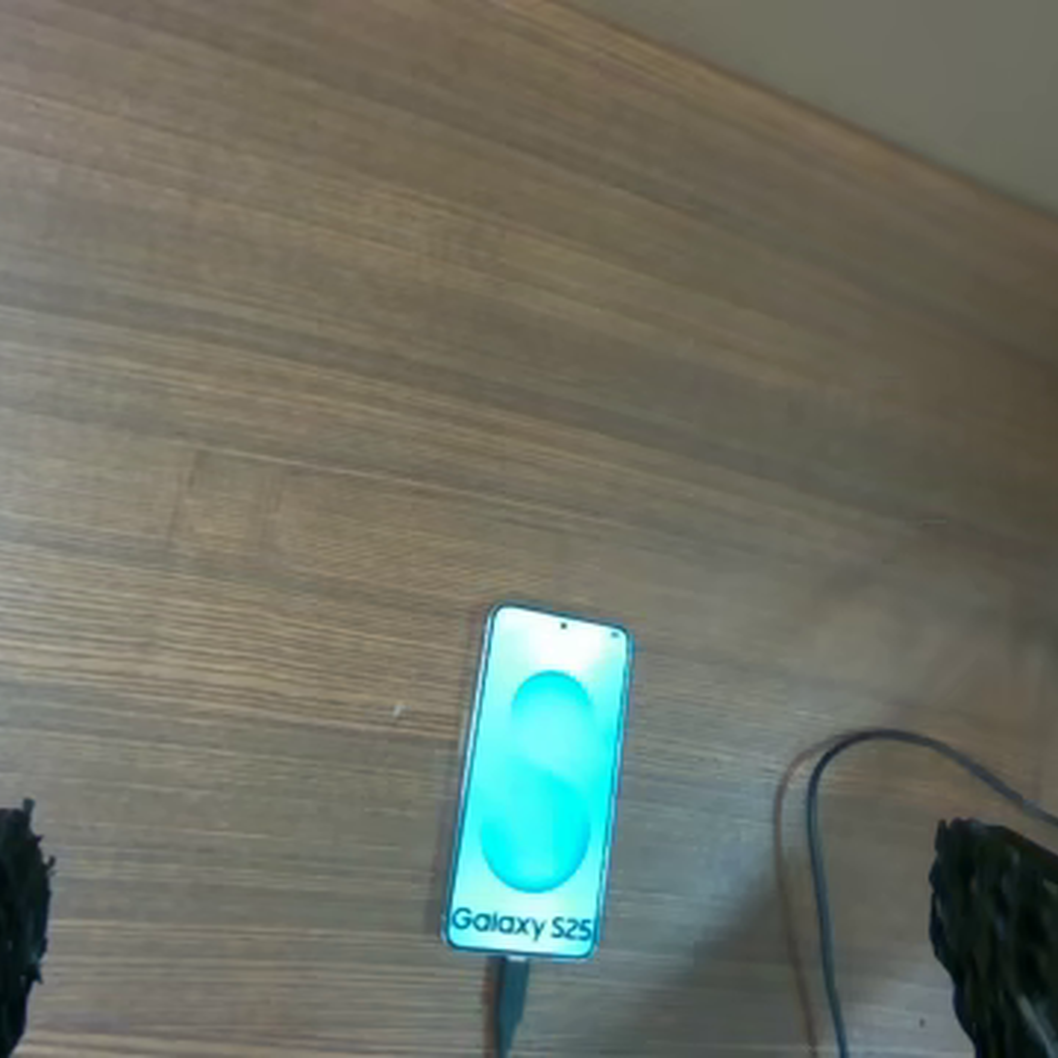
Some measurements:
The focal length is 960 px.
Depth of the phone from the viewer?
approx. 0.406 m
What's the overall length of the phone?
approx. 0.145 m
